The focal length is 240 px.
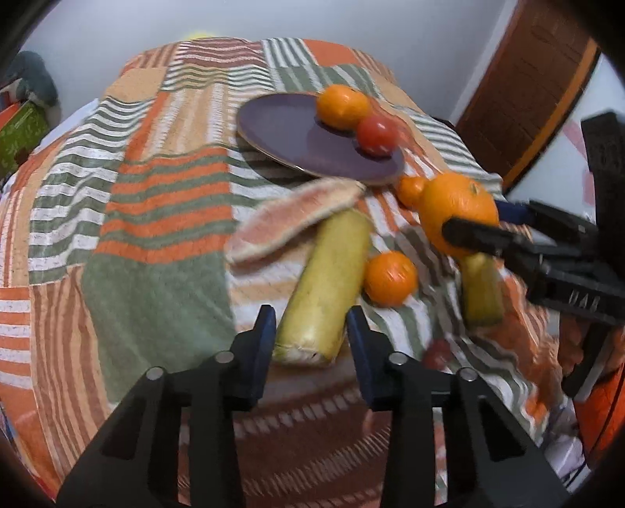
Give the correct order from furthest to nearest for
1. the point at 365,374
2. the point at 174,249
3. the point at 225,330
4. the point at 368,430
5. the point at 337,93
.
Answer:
1. the point at 337,93
2. the point at 174,249
3. the point at 225,330
4. the point at 368,430
5. the point at 365,374

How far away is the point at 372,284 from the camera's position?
0.146 metres

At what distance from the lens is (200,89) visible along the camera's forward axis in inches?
10.91

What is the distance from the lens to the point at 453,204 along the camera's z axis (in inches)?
5.03

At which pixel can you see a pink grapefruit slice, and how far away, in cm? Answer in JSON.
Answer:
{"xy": [297, 217], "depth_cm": 15.6}

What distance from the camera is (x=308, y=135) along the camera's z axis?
24.2cm

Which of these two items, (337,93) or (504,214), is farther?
(337,93)

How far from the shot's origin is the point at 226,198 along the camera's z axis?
173 millimetres

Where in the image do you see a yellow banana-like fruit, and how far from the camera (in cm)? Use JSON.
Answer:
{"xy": [326, 287], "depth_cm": 12.4}

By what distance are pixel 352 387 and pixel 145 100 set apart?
42.4 centimetres

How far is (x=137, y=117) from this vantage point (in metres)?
0.210

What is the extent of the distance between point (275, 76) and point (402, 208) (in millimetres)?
347

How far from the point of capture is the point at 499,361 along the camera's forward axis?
138 millimetres

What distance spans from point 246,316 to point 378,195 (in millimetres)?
159

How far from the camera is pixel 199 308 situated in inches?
5.10

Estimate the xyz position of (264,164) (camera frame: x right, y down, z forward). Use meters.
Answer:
(-0.046, -0.081, 0.210)

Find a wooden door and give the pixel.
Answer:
(524, 90)

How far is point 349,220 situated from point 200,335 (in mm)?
116

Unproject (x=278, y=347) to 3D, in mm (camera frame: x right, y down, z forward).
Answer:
(-17, 47, 109)

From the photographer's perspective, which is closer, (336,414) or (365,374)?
(365,374)
